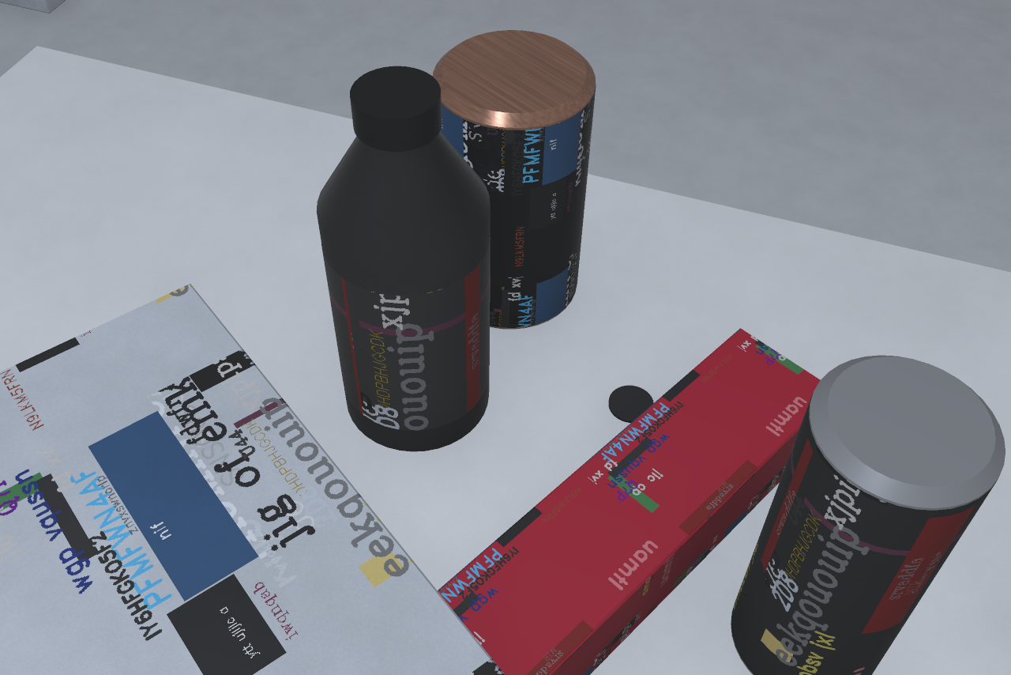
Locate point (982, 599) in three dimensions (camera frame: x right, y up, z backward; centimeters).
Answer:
(18.3, -10.0, -39.9)

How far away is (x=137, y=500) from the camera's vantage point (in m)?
0.35

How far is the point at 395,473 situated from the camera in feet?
1.42

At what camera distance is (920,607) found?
397 mm

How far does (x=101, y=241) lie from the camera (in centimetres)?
52.5

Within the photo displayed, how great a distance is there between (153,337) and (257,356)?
7.7 centimetres

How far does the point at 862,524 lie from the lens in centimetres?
28.6

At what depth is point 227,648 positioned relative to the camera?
31.8cm

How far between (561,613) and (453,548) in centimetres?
7.2

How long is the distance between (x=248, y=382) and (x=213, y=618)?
0.10 meters

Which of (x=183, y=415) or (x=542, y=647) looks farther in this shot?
(x=183, y=415)

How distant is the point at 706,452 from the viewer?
15.62 inches

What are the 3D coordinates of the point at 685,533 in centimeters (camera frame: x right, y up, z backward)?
(6.4, -7.0, -37.3)

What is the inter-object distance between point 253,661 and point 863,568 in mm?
182

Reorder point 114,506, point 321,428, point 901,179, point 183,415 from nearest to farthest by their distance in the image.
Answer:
point 114,506
point 183,415
point 321,428
point 901,179

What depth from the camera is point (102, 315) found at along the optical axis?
1.610ft

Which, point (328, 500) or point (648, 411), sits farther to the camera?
point (648, 411)
